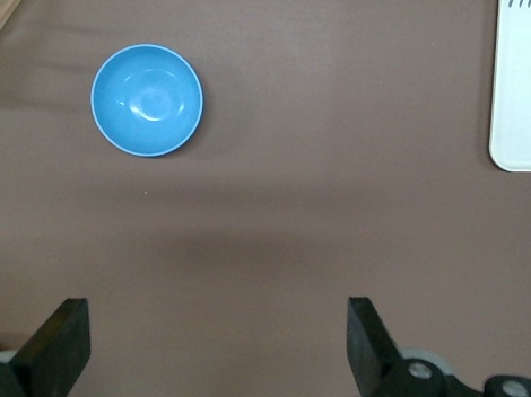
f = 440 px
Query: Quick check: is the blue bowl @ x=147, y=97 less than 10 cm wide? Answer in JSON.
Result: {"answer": false}
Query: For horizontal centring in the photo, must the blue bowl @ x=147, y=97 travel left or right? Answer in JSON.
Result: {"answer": "right"}
